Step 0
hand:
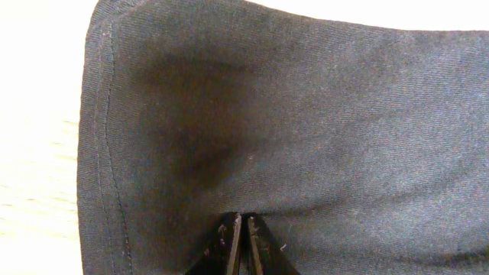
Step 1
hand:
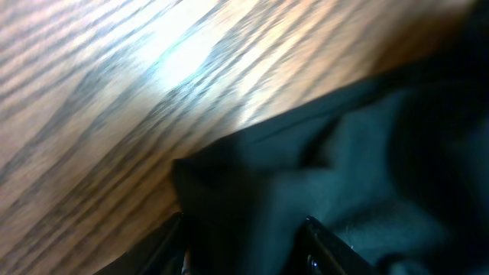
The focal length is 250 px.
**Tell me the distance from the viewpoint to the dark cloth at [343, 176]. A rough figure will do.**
approx. 12 cm

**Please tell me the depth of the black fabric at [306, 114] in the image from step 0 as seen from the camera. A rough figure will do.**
approx. 10 cm

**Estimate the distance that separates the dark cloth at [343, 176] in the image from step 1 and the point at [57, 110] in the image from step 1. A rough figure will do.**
approx. 12 cm

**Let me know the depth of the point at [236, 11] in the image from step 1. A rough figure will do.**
approx. 11 cm

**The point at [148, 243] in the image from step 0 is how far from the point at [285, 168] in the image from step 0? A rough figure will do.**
approx. 6 cm

